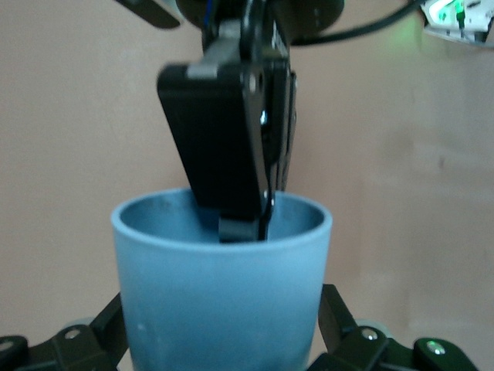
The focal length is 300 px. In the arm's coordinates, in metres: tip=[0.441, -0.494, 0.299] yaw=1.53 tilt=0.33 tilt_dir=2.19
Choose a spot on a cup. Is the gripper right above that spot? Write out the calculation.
Cup: pixel (224, 294)
Going straight down, the gripper lands at: (230, 302)
Offset right in the image ≈ -0.018 m
Offset up in the image ≈ 0.023 m
Image right, in the arm's axes = (cos(yaw), sin(yaw)) = (cos(1.53), sin(1.53)) = (0.041, 0.999)
Image up, in the arm's axes = (-sin(yaw), cos(yaw)) = (-0.999, 0.041)
Move = offset right × image right + offset up × image up = -0.018 × (0.041, 0.999) + 0.023 × (-0.999, 0.041) = (-0.024, -0.017) m
New position = tip + move = (0.441, -0.494) + (-0.024, -0.017) = (0.417, -0.511) m
Distance to move = √((-0.024)² + (-0.017)²) = 0.029 m
Lined up (within 0.02 m)? 0.029 ≥ 0.02, so no
